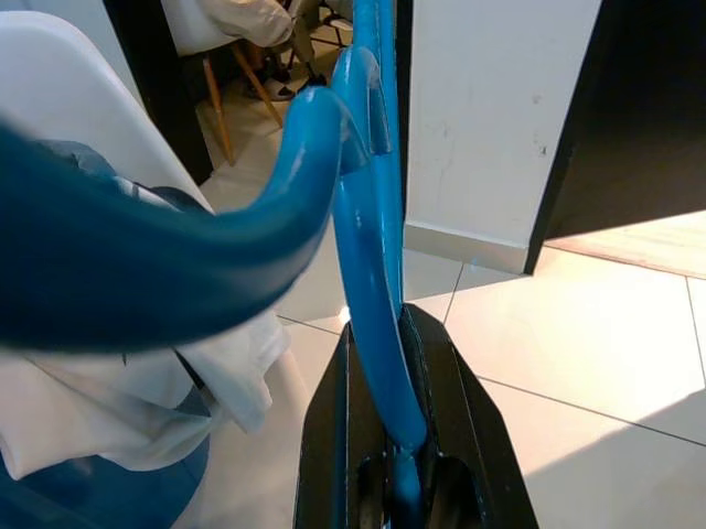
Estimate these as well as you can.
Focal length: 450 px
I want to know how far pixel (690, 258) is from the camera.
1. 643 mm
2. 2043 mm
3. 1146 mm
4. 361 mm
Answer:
3. 1146 mm
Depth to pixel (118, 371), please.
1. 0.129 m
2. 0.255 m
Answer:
2. 0.255 m
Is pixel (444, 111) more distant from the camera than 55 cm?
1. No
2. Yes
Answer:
2. Yes
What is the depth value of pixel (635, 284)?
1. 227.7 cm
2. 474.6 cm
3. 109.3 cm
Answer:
3. 109.3 cm
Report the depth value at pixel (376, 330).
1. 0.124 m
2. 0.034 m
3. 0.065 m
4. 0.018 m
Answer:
3. 0.065 m
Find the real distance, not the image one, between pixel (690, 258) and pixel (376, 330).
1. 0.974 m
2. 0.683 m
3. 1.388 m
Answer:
3. 1.388 m
